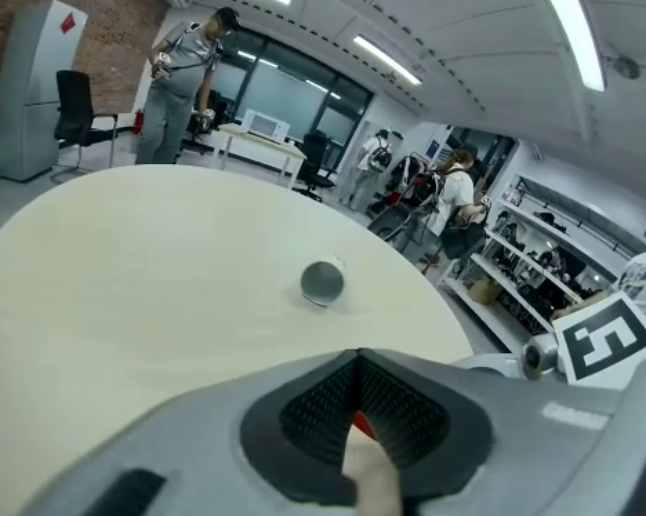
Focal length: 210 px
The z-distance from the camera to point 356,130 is 4.36 metres.
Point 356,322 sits 0.33 metres from the camera.
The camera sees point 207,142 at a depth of 3.60 metres.
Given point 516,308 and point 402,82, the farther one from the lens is point 402,82.
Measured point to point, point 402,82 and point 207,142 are 4.04 metres apart.
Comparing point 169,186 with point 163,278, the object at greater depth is point 169,186.
